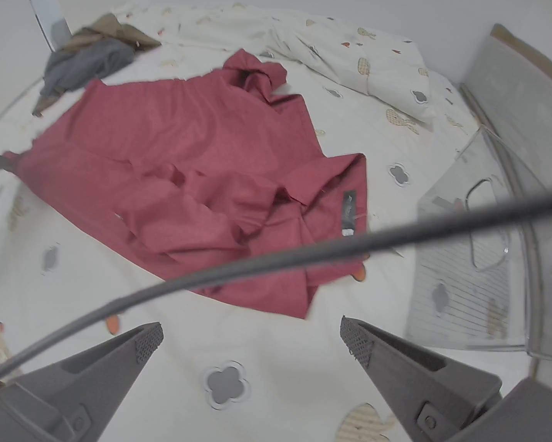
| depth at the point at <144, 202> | 0.17 m |
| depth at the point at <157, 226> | 0.17 m |
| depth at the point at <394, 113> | 0.39 m |
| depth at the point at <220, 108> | 0.30 m |
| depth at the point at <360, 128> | 0.35 m |
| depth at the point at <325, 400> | 0.16 m |
